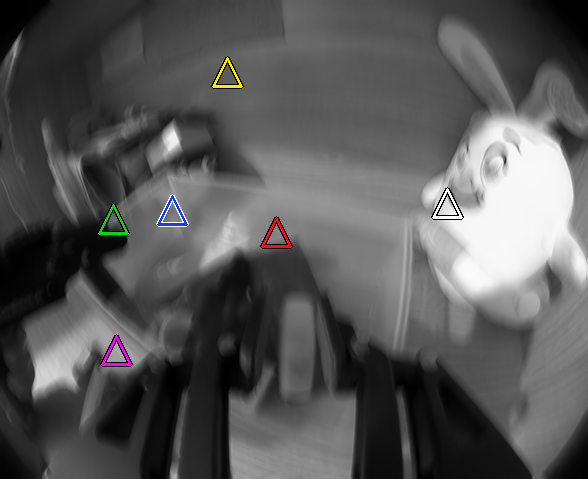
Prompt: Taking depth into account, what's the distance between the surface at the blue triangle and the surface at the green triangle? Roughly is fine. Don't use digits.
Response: eighty-four millimetres

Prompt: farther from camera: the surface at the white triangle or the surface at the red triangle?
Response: the surface at the red triangle

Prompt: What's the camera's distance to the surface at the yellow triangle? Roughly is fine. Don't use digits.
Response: two hundred twenty-two millimetres

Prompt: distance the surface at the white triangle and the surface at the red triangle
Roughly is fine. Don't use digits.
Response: one hundred sixty-one millimetres

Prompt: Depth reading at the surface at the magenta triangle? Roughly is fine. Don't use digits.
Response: one hundred fifty-four millimetres

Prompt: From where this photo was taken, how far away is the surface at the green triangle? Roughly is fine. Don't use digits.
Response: one hundred seventy-three millimetres

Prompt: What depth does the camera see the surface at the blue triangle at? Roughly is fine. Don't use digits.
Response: two hundred forty-nine millimetres

